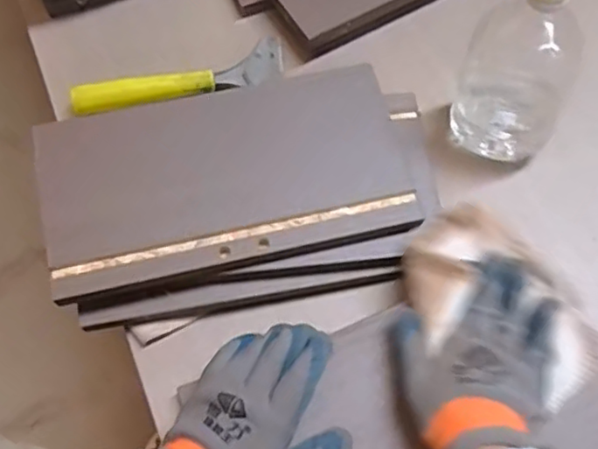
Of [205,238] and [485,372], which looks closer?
[485,372]

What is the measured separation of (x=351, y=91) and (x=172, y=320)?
0.857 ft

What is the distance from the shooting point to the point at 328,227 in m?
0.517

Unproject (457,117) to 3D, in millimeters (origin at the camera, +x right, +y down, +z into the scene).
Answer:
(151, -102, 603)

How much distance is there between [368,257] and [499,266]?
105 millimetres

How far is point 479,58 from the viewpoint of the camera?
20.72 inches

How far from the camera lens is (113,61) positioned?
2.355 ft

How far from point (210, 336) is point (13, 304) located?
118.3 cm

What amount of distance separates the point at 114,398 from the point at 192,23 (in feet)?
3.117

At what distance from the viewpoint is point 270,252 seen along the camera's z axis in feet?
1.674

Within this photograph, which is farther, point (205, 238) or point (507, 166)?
point (507, 166)

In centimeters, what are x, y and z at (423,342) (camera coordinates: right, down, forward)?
(9.0, 8.5, 45.3)

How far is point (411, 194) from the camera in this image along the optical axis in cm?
53.2

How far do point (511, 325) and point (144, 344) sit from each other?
0.298 m

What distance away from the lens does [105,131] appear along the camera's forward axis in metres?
0.537

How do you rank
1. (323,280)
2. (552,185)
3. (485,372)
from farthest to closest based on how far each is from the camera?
(552,185)
(323,280)
(485,372)

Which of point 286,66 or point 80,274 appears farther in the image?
point 286,66

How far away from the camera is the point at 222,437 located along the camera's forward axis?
1.417 feet

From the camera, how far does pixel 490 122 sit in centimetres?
59.3

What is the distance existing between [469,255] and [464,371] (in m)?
0.111

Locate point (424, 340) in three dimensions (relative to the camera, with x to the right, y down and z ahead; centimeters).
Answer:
(9.1, 8.4, 45.3)

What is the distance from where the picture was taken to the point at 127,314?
1.684 ft

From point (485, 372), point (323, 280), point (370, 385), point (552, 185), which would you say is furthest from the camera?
point (552, 185)
